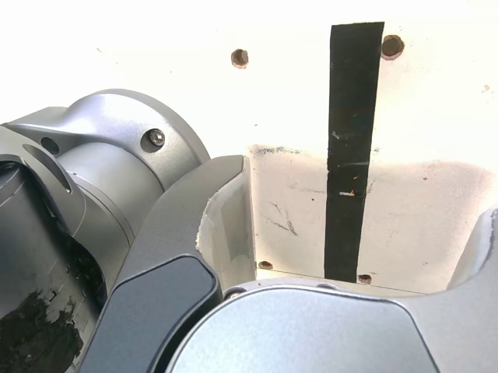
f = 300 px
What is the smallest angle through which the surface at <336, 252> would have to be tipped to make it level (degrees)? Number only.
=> 0
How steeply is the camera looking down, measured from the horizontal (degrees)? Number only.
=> 53
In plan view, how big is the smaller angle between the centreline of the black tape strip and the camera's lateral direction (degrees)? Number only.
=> 84
